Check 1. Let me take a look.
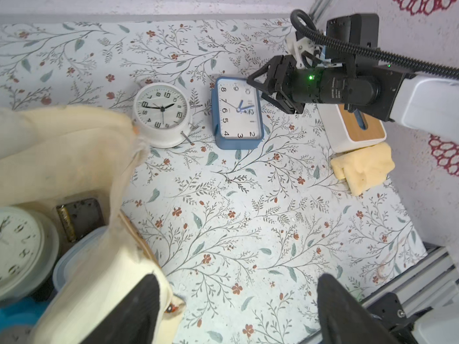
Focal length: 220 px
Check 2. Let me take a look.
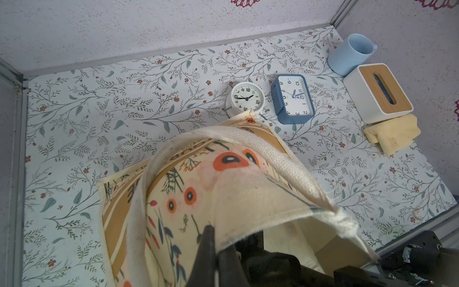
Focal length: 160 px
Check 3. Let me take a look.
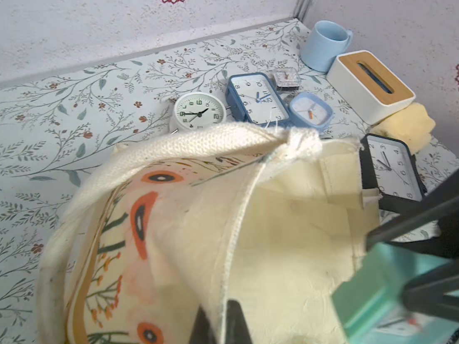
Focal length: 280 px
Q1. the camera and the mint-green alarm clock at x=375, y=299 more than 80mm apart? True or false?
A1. true

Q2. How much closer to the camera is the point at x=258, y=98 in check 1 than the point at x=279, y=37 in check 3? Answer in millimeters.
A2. 294mm

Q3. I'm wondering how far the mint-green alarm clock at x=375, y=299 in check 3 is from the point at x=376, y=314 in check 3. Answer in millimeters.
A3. ~8mm

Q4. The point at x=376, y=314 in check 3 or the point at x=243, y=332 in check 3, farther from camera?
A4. the point at x=376, y=314 in check 3

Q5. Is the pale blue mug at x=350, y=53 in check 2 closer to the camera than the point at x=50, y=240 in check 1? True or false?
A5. false

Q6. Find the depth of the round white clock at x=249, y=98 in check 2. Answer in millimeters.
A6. ~450mm

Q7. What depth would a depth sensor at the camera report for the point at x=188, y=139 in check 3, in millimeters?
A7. ~142mm

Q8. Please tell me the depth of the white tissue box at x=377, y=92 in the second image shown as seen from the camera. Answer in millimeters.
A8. ~509mm

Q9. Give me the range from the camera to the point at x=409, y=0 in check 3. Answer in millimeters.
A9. ~669mm

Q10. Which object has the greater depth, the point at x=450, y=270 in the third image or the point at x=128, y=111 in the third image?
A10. the point at x=128, y=111 in the third image

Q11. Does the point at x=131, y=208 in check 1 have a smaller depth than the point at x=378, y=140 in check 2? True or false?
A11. true

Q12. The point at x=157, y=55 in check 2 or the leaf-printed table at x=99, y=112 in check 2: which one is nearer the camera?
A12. the leaf-printed table at x=99, y=112 in check 2

